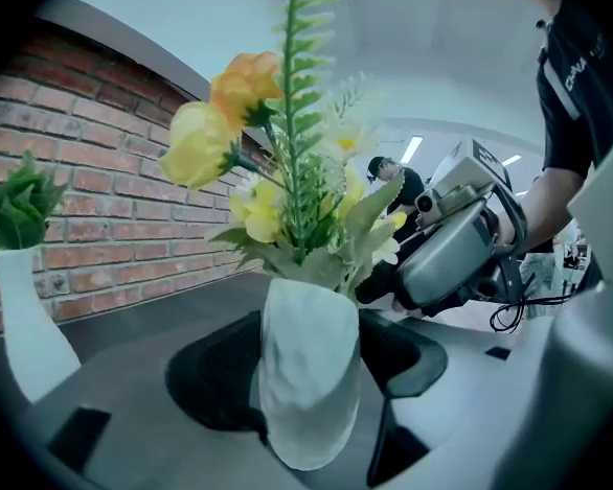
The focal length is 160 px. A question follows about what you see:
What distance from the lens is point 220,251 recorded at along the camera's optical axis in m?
0.628

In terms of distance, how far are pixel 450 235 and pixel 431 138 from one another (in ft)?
13.258

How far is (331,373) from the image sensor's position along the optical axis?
66 mm

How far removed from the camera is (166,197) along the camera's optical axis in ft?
1.277

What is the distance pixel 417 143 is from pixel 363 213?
3842 millimetres

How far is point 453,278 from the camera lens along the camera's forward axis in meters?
0.066

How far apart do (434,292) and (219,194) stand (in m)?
0.716

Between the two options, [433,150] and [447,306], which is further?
[433,150]

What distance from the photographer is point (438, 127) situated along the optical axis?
43.04 inches

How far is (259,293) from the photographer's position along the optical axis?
0.544m

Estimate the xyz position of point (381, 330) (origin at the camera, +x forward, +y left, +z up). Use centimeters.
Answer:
(6.4, -3.4, -4.0)

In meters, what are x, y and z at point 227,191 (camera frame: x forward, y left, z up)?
(0.633, 0.349, 0.232)

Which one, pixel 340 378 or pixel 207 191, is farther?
pixel 207 191

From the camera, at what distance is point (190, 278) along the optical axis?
497 mm

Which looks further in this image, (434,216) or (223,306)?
(223,306)

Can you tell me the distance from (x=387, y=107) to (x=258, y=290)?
1.917 m

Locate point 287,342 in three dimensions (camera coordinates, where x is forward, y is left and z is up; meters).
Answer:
(0.072, 0.010, -0.048)

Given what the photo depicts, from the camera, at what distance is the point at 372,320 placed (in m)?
0.072

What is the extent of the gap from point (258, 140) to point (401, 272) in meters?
0.853

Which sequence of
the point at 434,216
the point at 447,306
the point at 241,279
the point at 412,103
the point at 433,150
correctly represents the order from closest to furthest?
the point at 447,306, the point at 434,216, the point at 241,279, the point at 412,103, the point at 433,150

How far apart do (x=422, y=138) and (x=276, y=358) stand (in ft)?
12.511

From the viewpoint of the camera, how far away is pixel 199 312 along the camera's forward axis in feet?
1.188

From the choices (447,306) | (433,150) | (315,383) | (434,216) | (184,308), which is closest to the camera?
(315,383)
